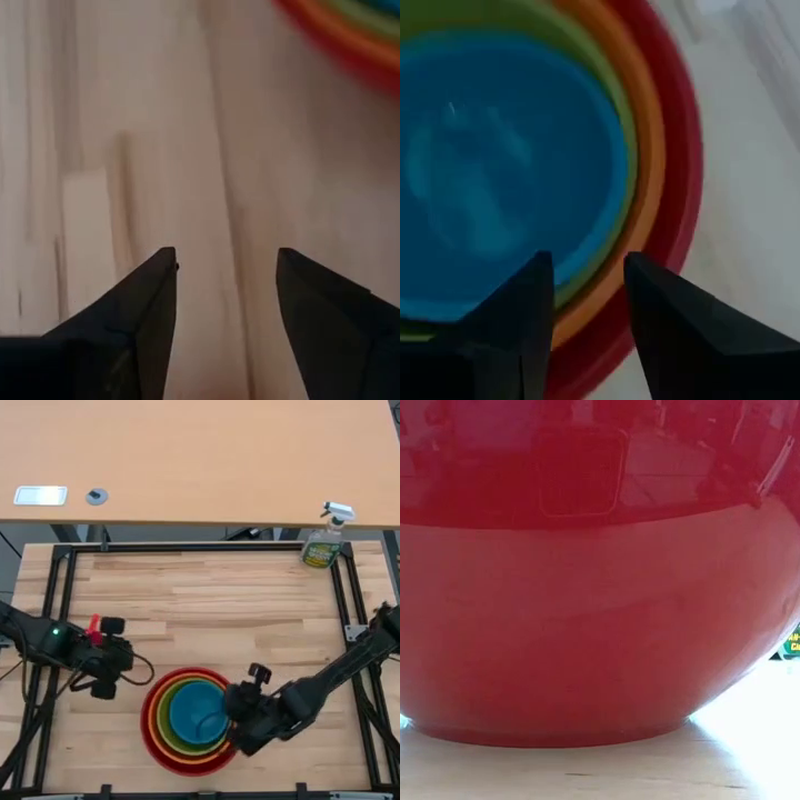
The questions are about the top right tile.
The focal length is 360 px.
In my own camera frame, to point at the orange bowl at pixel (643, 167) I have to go up.
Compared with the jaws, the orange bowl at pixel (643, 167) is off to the right.
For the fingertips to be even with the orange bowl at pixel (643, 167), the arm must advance 7.0 centimetres.
